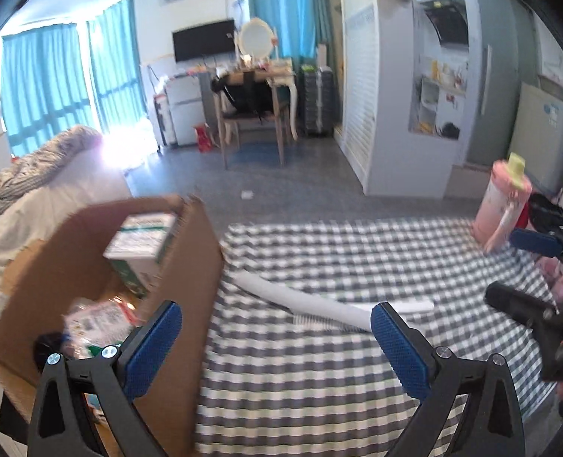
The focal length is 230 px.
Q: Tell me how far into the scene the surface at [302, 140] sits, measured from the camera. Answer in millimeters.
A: 2190 mm
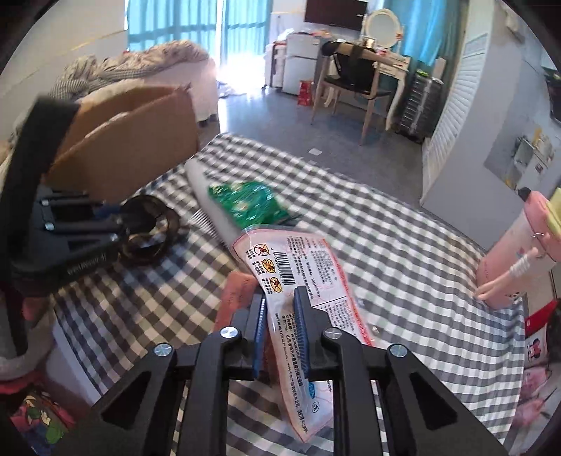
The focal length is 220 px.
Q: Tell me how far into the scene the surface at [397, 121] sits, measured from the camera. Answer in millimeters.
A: 1770 mm
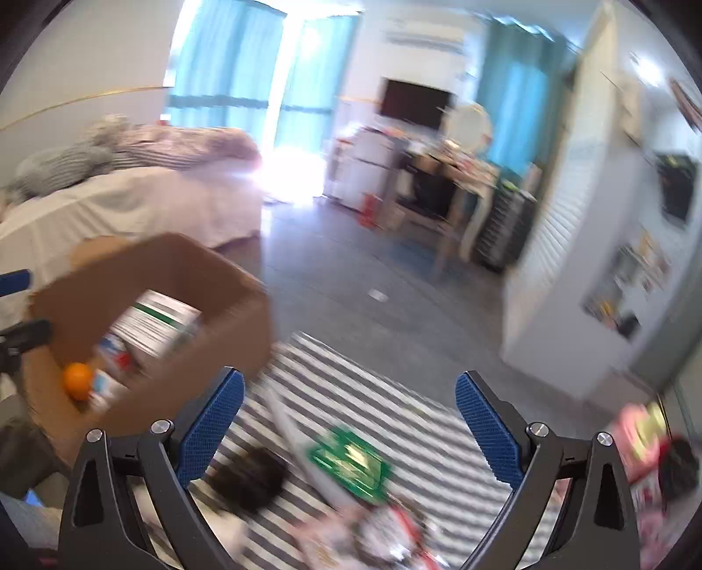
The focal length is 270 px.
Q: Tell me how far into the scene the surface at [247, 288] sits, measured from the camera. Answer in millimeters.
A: 288 mm
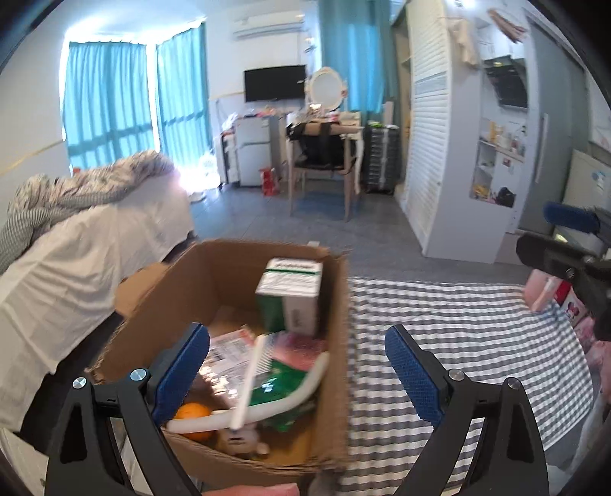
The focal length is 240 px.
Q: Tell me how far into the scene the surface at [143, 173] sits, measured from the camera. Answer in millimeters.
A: 1002 mm
